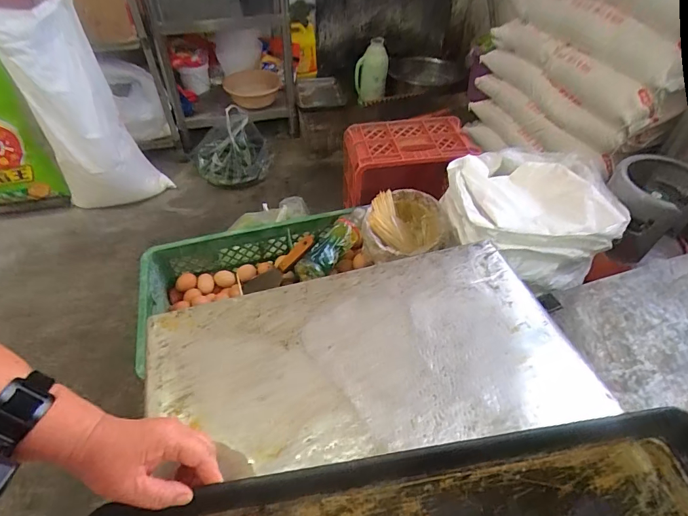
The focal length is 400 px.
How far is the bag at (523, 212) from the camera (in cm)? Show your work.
Endpoints: (448, 163), (593, 260)
Real size: about 37.4 cm
Apparent size = sqrt((593 - 448)^2 + (260 - 163)^2) = 174 px
Distance from the camera = focal length * real size / apparent size = 400 * 37.4 / 174 = 86.0 cm
